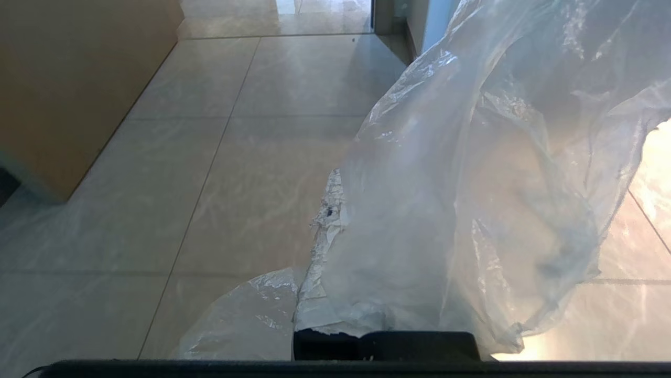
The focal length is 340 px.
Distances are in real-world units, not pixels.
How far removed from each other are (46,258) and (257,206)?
22.13 inches

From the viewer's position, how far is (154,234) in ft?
3.009

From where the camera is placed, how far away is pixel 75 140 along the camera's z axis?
1.033 metres

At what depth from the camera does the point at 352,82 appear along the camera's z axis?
1347 millimetres

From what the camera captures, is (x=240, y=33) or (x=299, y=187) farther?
(x=240, y=33)

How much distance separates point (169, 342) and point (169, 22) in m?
1.438

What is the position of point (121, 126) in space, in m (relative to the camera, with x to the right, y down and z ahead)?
(-0.785, -0.231, 1.229)

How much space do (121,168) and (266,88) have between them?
0.586m

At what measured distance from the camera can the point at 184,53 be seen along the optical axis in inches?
61.51

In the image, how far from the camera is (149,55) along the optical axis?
1.405 m

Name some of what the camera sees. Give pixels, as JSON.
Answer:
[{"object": "trash bag", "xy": [472, 184]}]

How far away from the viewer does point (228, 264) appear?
85.0 cm

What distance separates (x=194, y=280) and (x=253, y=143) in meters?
0.493

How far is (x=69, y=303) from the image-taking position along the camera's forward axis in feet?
2.624

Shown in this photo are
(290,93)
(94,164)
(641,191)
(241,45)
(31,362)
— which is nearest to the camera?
(31,362)

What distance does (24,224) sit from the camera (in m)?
0.958

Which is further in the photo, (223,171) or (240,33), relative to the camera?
(240,33)

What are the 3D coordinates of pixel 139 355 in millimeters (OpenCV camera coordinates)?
(-399, 333, 679)
